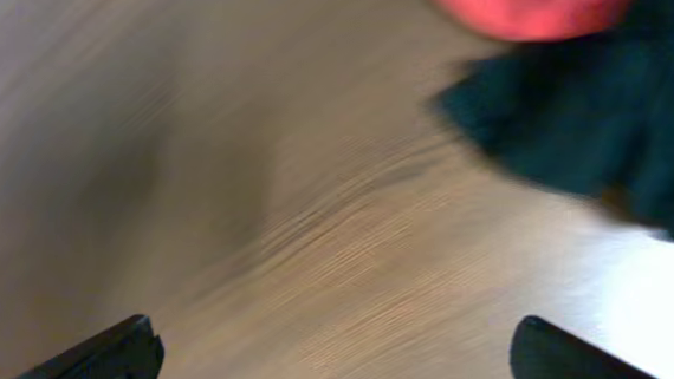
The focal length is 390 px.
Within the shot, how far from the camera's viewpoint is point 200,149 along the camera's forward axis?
33.8 centimetres

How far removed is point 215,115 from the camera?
1.102ft

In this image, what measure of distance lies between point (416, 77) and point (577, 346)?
0.827ft

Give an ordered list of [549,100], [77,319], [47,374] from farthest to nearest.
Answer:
1. [77,319]
2. [549,100]
3. [47,374]

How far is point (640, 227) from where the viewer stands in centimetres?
25.4

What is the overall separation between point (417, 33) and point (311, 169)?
13.4 centimetres

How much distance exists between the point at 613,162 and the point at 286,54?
247mm

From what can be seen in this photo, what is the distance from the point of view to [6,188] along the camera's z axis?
39.0 cm

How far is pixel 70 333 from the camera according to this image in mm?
359

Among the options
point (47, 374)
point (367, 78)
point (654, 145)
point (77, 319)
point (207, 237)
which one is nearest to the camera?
point (47, 374)

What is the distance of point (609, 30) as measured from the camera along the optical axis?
22.0 centimetres

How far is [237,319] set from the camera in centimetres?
31.9

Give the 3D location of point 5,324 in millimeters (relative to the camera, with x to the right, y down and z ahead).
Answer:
(-336, 136, 379)

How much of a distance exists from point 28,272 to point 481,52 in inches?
18.25

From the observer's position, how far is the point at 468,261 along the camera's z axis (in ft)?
0.914

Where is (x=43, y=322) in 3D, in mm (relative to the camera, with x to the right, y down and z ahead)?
(-288, 131, 368)

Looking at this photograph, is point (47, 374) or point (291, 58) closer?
point (47, 374)

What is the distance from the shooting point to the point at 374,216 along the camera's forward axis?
29.7 centimetres

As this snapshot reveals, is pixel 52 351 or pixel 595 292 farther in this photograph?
pixel 52 351

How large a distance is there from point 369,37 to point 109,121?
25.6 cm

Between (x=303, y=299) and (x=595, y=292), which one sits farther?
(x=303, y=299)

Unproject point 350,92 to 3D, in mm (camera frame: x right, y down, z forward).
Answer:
(11, -77, 308)

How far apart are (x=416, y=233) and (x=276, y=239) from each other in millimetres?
113
